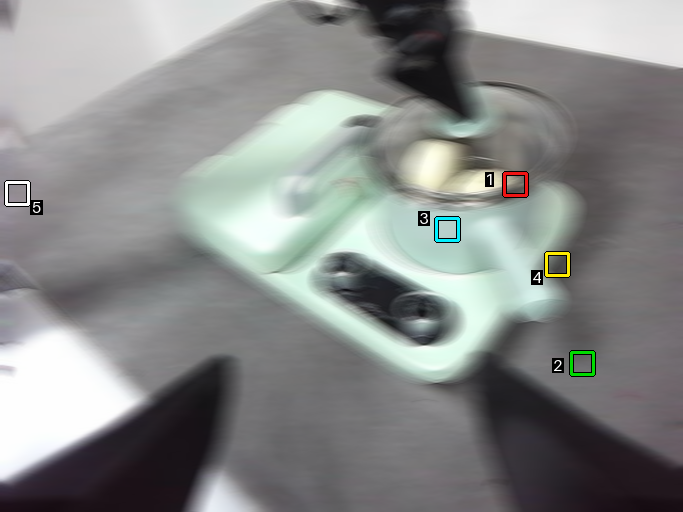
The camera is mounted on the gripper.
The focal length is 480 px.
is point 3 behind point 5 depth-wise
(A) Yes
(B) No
(B) No
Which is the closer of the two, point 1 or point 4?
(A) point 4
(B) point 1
(B) point 1
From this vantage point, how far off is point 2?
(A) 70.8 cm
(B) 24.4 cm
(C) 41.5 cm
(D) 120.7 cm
(C) 41.5 cm
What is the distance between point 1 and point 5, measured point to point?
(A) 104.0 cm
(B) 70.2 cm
(B) 70.2 cm
